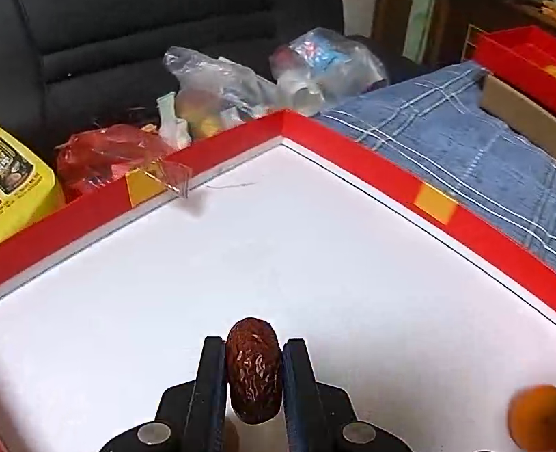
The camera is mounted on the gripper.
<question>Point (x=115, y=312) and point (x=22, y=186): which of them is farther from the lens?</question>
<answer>point (x=22, y=186)</answer>
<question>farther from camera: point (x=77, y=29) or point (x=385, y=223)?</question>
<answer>point (x=77, y=29)</answer>
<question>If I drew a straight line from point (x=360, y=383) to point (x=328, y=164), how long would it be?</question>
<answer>16.1 cm</answer>
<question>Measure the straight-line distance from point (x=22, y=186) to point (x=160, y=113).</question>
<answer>33.7 cm</answer>
